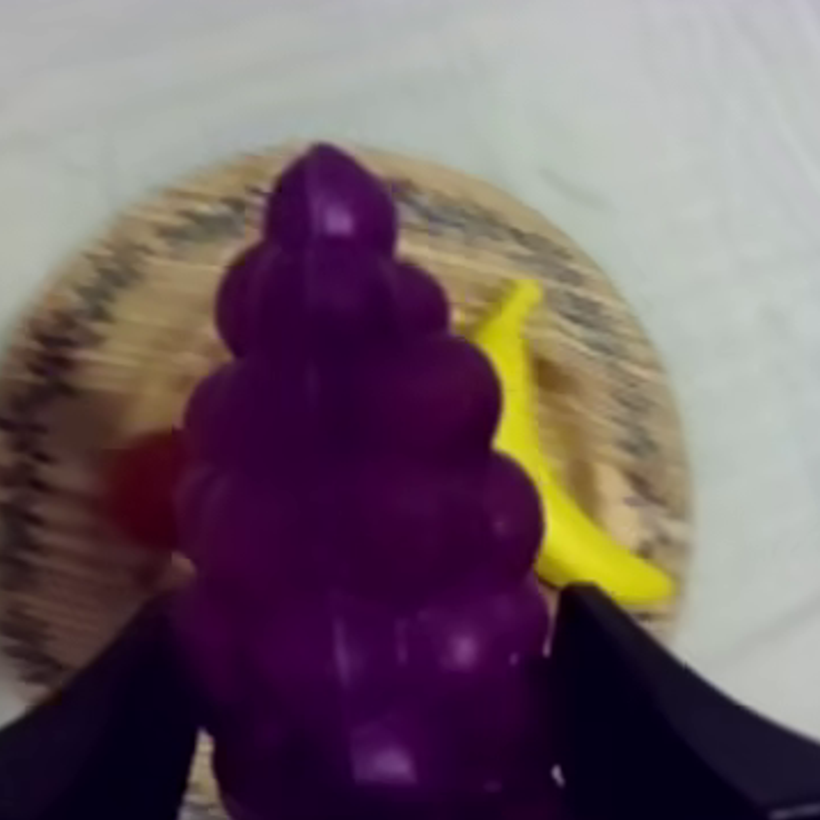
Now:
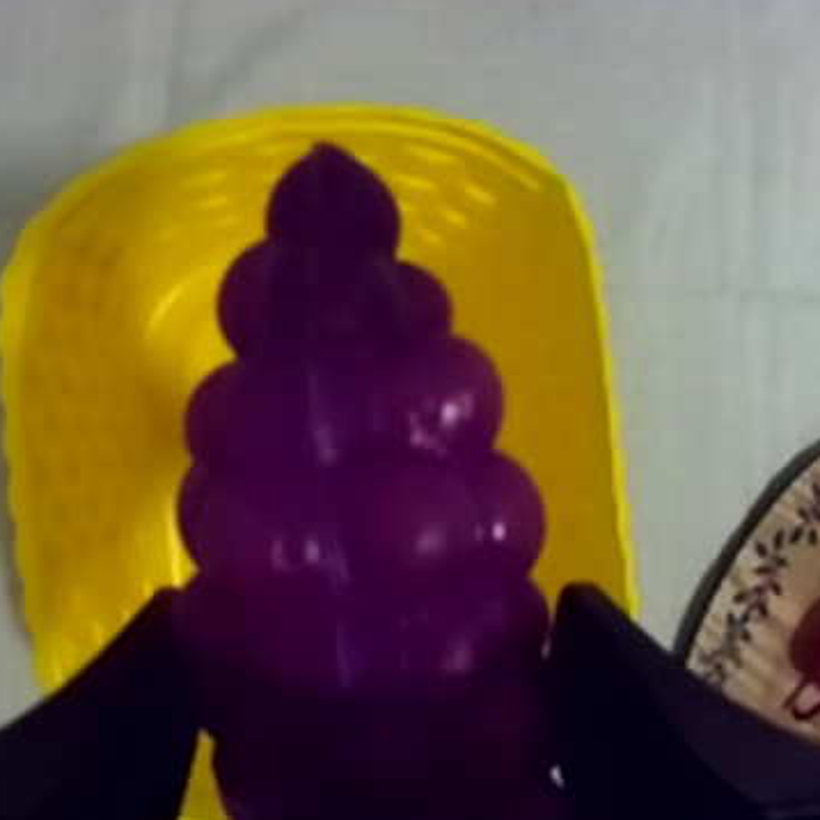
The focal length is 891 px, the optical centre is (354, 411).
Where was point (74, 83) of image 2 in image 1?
out of view
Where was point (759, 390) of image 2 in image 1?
out of view
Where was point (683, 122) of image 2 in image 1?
out of view
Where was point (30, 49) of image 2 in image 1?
out of view
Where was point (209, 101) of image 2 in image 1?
out of view
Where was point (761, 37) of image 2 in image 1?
out of view
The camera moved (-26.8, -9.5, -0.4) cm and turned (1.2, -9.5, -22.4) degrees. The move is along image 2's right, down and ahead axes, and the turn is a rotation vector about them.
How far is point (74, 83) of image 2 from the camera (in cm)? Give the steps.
Match in image 1: out of view, so can't triangulate
Depth by eye ≈ 37.7 cm
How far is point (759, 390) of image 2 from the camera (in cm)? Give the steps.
Match in image 1: out of view, so can't triangulate
Depth by eye ≈ 38.8 cm
